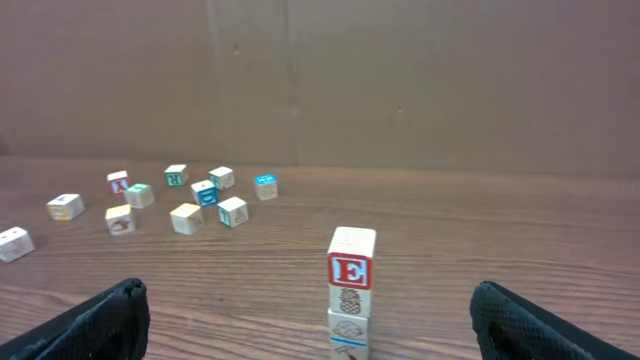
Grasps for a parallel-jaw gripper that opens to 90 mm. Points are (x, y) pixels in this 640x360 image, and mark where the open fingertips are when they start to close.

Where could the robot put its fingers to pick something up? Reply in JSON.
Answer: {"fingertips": [[215, 227], [254, 210]]}

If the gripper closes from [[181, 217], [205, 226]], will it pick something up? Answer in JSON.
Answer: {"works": true}

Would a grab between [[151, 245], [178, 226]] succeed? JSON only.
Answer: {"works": false, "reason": "finger_hits_object"}

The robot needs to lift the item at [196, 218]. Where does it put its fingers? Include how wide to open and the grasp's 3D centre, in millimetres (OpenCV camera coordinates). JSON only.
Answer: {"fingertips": [[174, 234], [205, 216]], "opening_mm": 52, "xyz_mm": [-179, 66, 459]}

